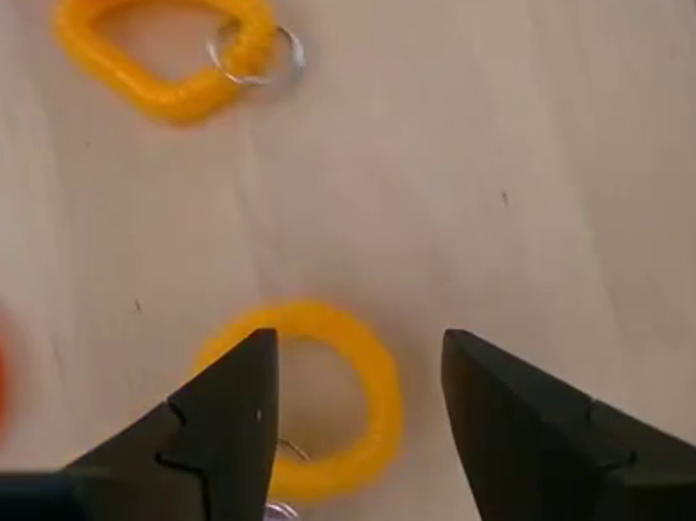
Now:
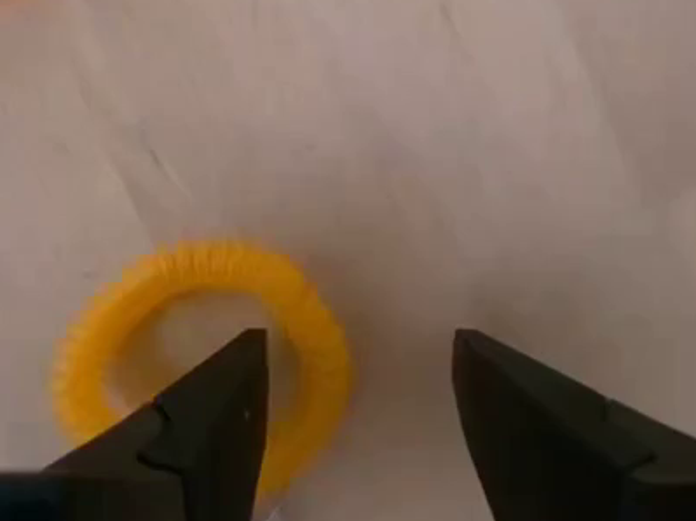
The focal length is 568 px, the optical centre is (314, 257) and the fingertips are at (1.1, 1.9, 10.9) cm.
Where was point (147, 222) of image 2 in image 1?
[265, 295]
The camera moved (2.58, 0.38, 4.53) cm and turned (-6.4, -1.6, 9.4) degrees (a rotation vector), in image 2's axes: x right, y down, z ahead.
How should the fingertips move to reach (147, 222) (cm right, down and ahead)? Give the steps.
Same point in image 1: (265, 295)
Lens distortion: small
Corrected for the turn = (265, 295) rotated by (6.4, 1.6, -9.4) degrees = (283, 238)
Disparity in x = 283 - 147 = 136 px
Pixels from centre = 283 - 314 = -31 px
Depth = (focal length * move right - pixels from centre * move ahead) / disparity = (568 * 2.58 - (-31) * 4.53) / 136 = (1465.44 - (-140.43)) / 136 = 1605.87 / 136 = 11.8 cm
Right of the camera = (x - centre x) * depth / focal length = (147 - 314) * 11.8 / 568 = -3.5 cm
Down from the camera = (y - centre y) * depth / focal length = (222 - 257) * 11.8 / 568 = -0.7 cm
From the fingertips = (right, down, depth) - fingertips = (-3.5, -0.7, 11.8) - (1.1, 1.9, 10.9) = (-4.6, -2.6, 0.9) cm
Between the fingers? no
